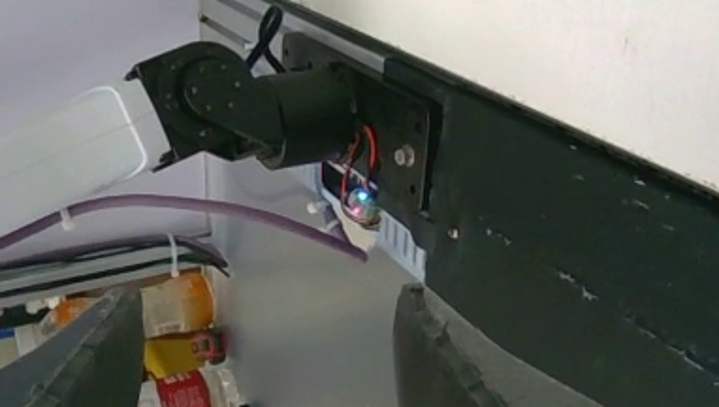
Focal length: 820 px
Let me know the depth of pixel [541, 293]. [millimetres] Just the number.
417
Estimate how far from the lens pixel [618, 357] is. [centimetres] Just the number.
37.8
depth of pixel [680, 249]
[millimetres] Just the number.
341
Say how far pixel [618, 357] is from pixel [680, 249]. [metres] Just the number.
0.064
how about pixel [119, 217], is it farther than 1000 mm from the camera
No.
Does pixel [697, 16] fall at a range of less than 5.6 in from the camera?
No.
